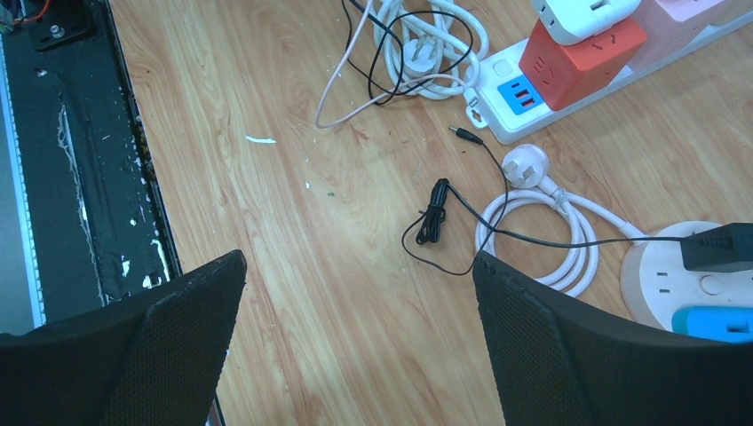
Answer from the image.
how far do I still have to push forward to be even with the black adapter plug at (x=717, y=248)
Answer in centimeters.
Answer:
6.5 centimeters
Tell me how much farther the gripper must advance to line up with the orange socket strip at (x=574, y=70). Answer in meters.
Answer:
0.181 meters
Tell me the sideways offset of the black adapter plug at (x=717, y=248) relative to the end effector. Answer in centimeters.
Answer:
right 23.9 centimeters
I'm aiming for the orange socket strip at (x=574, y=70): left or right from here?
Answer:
right
